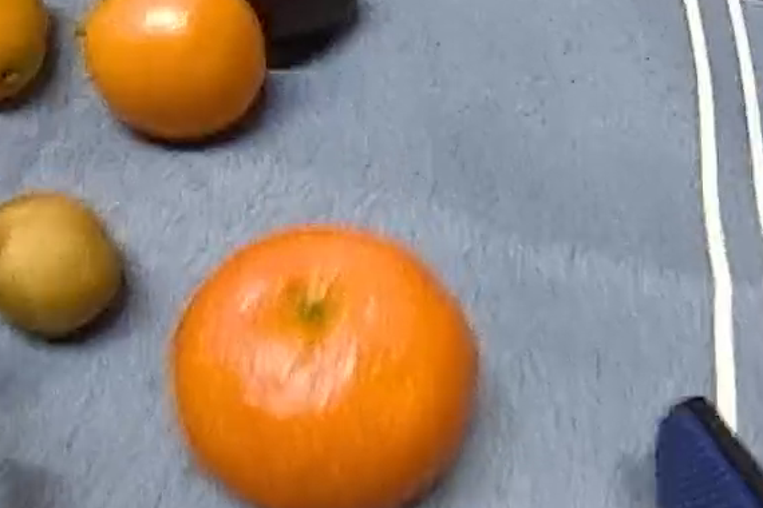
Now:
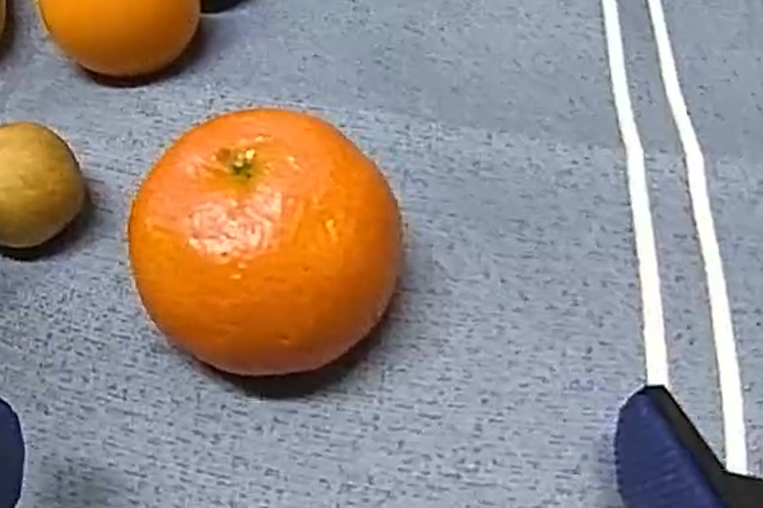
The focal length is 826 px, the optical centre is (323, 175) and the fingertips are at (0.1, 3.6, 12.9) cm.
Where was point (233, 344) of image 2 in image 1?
[286, 497]
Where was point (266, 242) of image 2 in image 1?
[335, 404]
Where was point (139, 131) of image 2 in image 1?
[187, 205]
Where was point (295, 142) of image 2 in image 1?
[372, 278]
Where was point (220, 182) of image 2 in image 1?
[285, 325]
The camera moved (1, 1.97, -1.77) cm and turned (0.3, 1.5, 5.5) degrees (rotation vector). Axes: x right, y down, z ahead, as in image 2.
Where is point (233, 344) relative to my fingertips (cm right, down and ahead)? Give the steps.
In image 1: (286, 497)
Lens distortion: too large to triangulate
Depth by eye: about 12.6 cm
Right of the camera = (x - centre x) * depth / focal length = (233 - 323) * 12.6 / 826 = -1.4 cm
Down from the camera = (y - centre y) * depth / focal length = (344 - 175) * 12.6 / 826 = 2.6 cm
From the fingertips = (right, down, depth) - fingertips = (-1.4, 2.6, 12.6) - (0.1, 3.6, 12.9) = (-1.5, -1.0, -0.3) cm
Would closing now pinch that exact spot? maybe
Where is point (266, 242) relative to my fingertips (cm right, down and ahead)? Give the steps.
In image 1: (335, 404)
Lens distortion: small
Corrected for the turn = (335, 404) rotated by (-0.3, -1.5, -5.5) degrees = (336, 407)
Parallax in y = 407 - 242 = 165 px
Pixels from centre = 407 - 175 = 232 px
Depth = (focal length * move down - pixels from centre * move ahead) / parallax = (826 * 1.97 - 232 * (-1.77)) / 165 = (1627.22 - (-410.64)) / 165 = 2037.86 / 165 = 12.4 cm
Right of the camera = (x - centre x) * depth / focal length = (266 - 323) * 12.4 / 826 = -0.9 cm
Down from the camera = (y - centre y) * depth / focal length = (242 - 175) * 12.4 / 826 = 1.0 cm
From the fingertips = (right, down, depth) - fingertips = (-0.9, 1.0, 12.4) - (0.1, 3.6, 12.9) = (-1.0, -2.6, -0.5) cm
Would closing now pinch that exact spot? no
